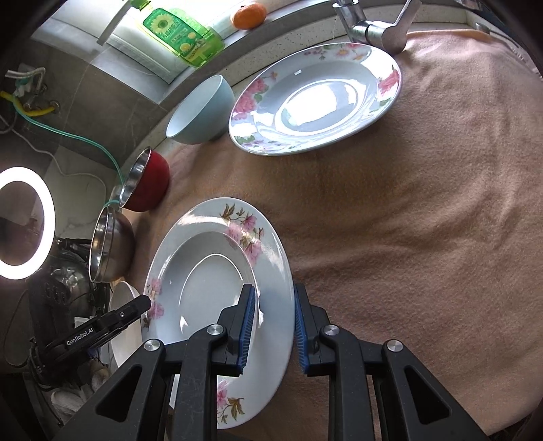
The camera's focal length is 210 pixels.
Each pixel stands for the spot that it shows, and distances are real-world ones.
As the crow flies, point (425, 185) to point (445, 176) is 0.8 inches.
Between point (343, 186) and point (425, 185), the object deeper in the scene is point (343, 186).
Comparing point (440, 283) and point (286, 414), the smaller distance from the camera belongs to point (440, 283).
